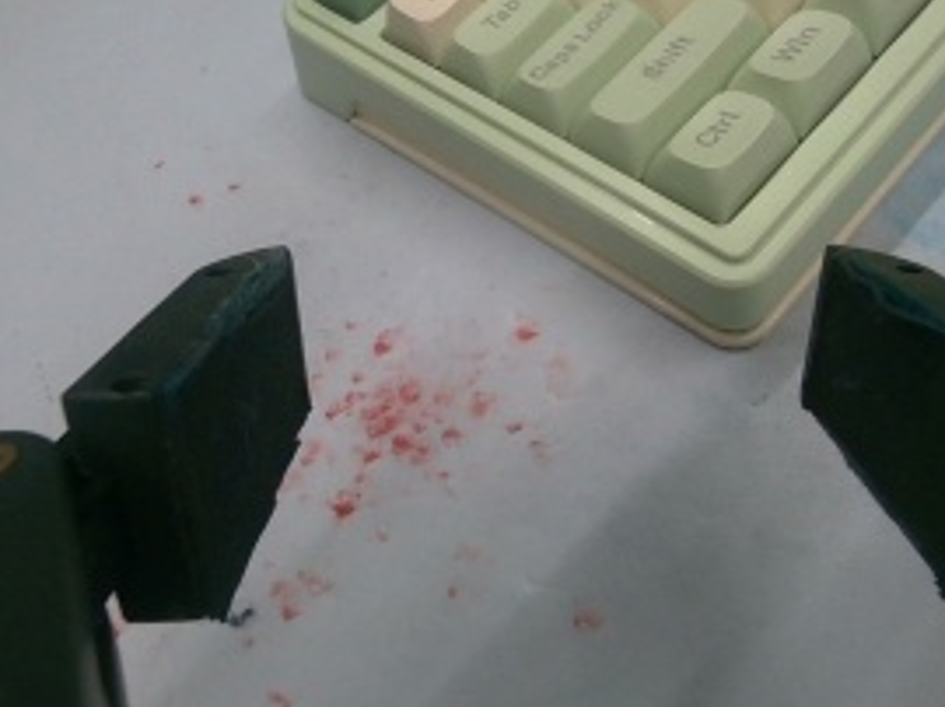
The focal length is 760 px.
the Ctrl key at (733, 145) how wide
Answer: 2.2 centimeters.
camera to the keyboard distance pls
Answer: 13.9 centimeters.
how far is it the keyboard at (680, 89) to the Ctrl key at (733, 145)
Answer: 1.7 centimeters.
